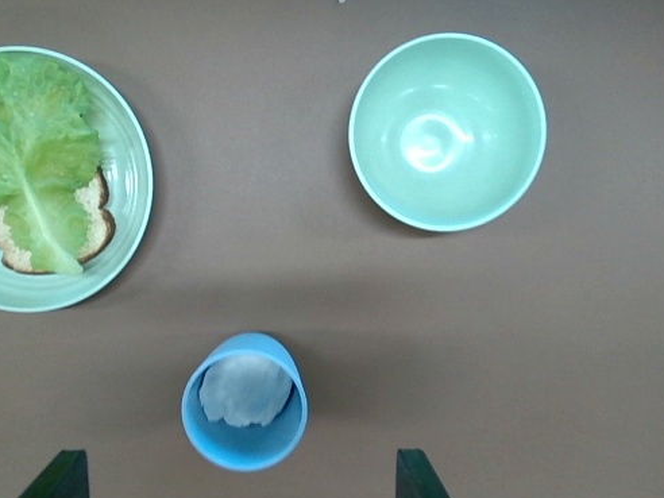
Question: Would a person carrying the blue cup over to the green bowl near (448, 115) have to move it toward the right or the left side of the photo? Answer in JSON.
Answer: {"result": "right"}

Question: Do you think the green bowl near (448, 115) is too wide for the gripper fingers if they open to 29 cm? Answer in JSON.
Answer: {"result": false}

Question: Which direction on screen, down or up, brings the green bowl near (448, 115) to the blue cup? Answer in JSON.
Answer: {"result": "down"}

